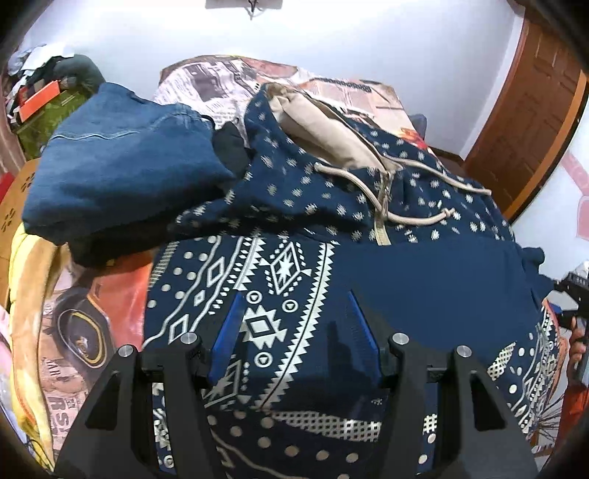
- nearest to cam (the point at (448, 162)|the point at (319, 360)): the point at (319, 360)
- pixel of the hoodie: (422, 280)
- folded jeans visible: 1
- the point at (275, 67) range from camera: 53.6 cm
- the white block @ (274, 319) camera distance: not in the image
